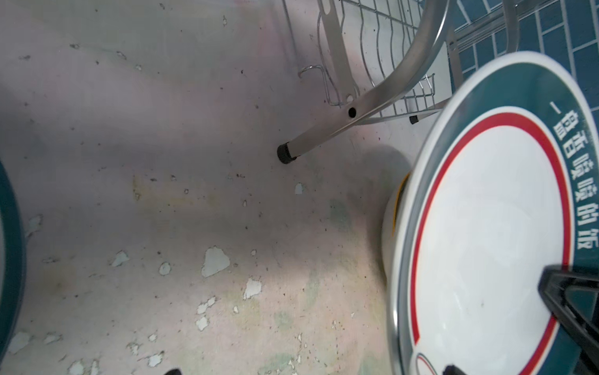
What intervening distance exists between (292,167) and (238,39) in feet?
0.338

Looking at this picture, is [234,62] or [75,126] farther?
[234,62]

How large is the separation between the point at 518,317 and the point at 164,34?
0.293 meters

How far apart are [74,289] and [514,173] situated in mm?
241

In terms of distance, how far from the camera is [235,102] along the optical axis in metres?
0.214

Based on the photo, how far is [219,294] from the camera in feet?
0.578

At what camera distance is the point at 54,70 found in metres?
0.145

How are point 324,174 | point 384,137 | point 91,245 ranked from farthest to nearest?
1. point 384,137
2. point 324,174
3. point 91,245

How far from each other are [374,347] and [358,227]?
0.422 ft

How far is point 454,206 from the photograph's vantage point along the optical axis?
129 millimetres

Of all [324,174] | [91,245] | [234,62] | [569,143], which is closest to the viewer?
[91,245]

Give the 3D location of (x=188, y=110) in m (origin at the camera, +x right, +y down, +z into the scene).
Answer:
(-0.073, -0.046, 0.188)

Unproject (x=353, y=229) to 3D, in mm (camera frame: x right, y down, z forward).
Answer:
(60, 45, 290)

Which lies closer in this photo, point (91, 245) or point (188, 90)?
point (91, 245)

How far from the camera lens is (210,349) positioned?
0.165 metres

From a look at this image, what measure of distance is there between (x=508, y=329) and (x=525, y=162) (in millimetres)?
101

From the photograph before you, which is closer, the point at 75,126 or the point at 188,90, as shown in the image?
the point at 75,126

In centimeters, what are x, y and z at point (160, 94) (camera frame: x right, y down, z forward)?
(-8.6, -5.3, 17.8)

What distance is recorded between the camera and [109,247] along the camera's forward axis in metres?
0.143

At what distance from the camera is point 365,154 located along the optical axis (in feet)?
1.092

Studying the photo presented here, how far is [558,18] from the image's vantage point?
57.3 cm

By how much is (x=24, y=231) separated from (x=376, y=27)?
0.430 metres

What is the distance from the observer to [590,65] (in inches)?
20.84
